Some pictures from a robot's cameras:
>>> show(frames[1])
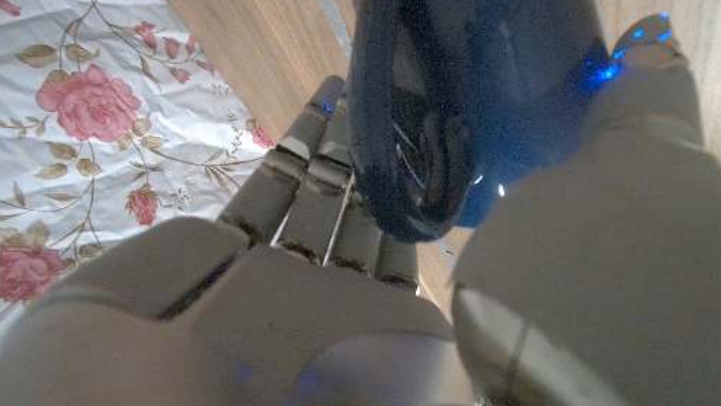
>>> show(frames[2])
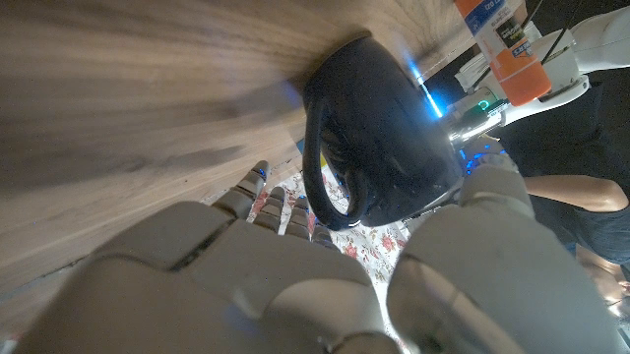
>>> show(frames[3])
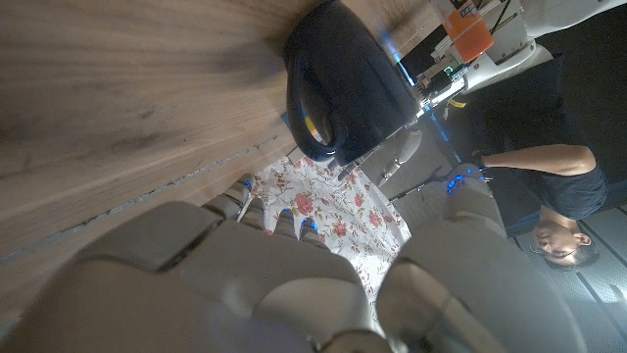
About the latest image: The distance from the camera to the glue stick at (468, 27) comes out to 20.6 centimetres.
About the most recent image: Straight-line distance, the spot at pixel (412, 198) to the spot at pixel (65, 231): 200.7 centimetres.
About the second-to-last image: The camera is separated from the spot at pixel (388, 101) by 11.7 centimetres.
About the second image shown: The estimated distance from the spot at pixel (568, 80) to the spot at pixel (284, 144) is 36.7 centimetres.
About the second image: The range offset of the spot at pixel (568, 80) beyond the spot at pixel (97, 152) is 19.2 centimetres.
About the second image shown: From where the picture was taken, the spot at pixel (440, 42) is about 30.2 centimetres away.
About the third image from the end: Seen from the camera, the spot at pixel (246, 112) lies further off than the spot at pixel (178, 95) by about 6.4 centimetres.
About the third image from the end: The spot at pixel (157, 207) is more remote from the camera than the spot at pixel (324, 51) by 10.5 centimetres.
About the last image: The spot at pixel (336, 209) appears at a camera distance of 83.7 centimetres.
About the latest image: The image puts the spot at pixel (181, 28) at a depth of 10.3 centimetres.
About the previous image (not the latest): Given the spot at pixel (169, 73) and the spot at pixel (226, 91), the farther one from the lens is the spot at pixel (226, 91).
